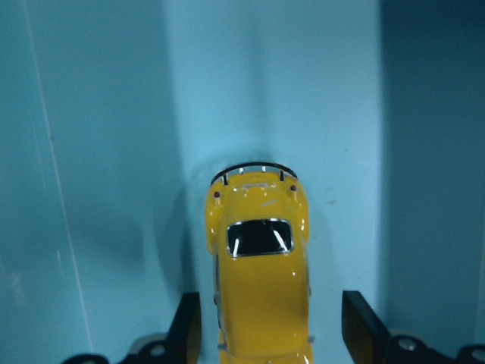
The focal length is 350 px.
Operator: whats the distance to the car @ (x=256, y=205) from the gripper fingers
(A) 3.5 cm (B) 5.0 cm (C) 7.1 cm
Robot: B
